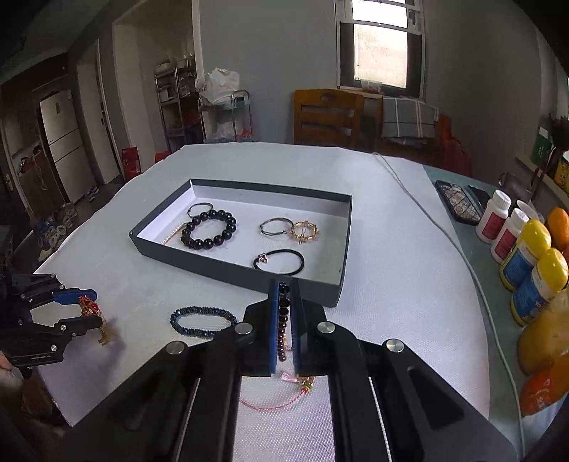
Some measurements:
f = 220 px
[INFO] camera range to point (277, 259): 276 mm
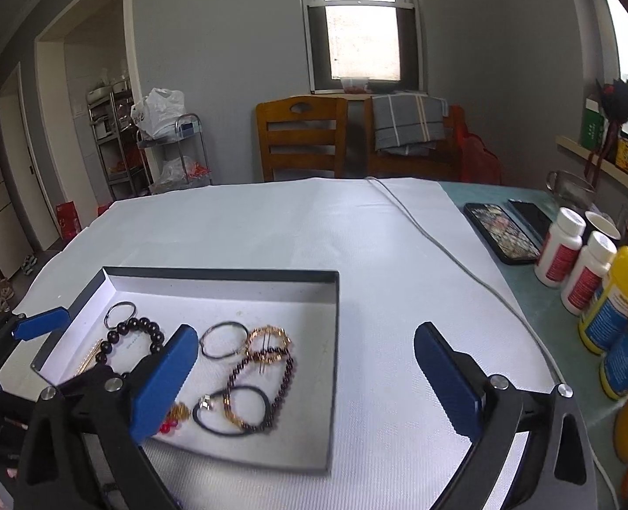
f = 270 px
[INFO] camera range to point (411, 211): 408 mm
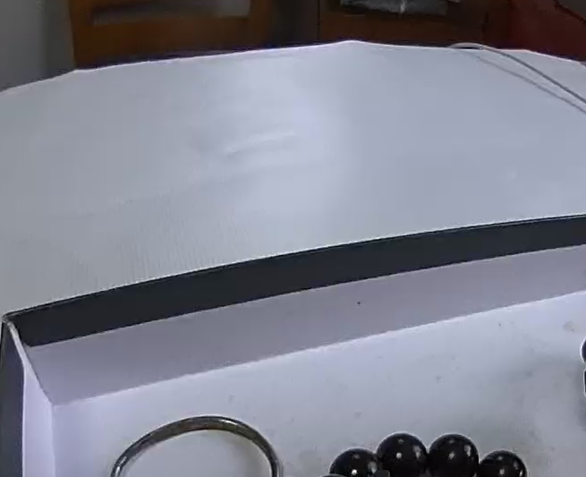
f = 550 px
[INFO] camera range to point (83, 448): 150 mm
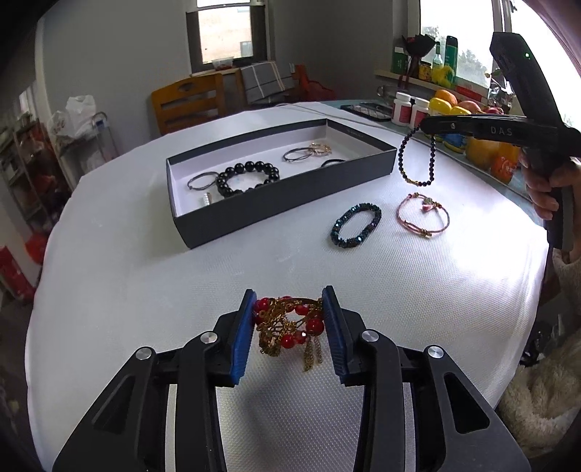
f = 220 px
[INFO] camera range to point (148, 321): 153 mm
